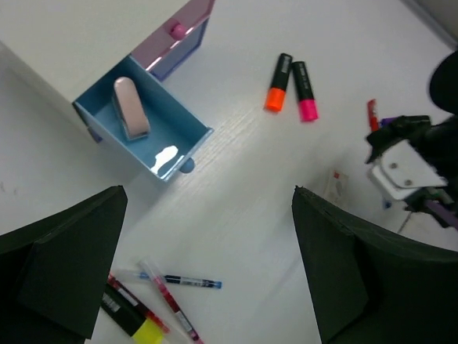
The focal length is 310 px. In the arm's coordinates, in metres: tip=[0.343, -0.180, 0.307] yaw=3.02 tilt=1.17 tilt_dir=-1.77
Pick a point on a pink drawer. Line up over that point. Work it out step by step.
Pink drawer: pixel (195, 12)
Going straight down, the gripper lands at: (176, 229)
Offset right in the image ≈ 0.008 m
Offset up in the image ≈ 0.256 m
Image right, in the arm's axes = (cos(yaw), sin(yaw)) = (cos(3.02), sin(3.02)) = (-0.993, 0.121)
Image up, in the arm's axes = (-sin(yaw), cos(yaw)) = (-0.121, -0.993)
Move = offset right × image right + offset up × image up = 0.008 × (-0.993, 0.121) + 0.256 × (-0.121, -0.993) = (-0.039, -0.253) m
New position = tip + move = (0.343, -0.180) + (-0.039, -0.253) = (0.304, -0.433) m
Distance to move = √((-0.039)² + (-0.253)²) = 0.256 m
Lined up to begin with (within 0.02 m)? 0.256 ≥ 0.02, so no
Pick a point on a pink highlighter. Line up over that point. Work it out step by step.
Pink highlighter: pixel (308, 110)
Going straight down, the gripper lands at: (176, 229)
Offset right in the image ≈ 0.207 m
Offset up in the image ≈ 0.191 m
Image right, in the arm's axes = (cos(yaw), sin(yaw)) = (cos(3.02), sin(3.02)) = (-0.993, 0.121)
Image up, in the arm's axes = (-sin(yaw), cos(yaw)) = (-0.121, -0.993)
Move = offset right × image right + offset up × image up = 0.207 × (-0.993, 0.121) + 0.191 × (-0.121, -0.993) = (-0.229, -0.165) m
New position = tip + move = (0.343, -0.180) + (-0.229, -0.165) = (0.114, -0.345) m
Distance to move = √((-0.229)² + (-0.165)²) = 0.282 m
Lined up to begin with (within 0.02 m)? 0.282 ≥ 0.02, so no
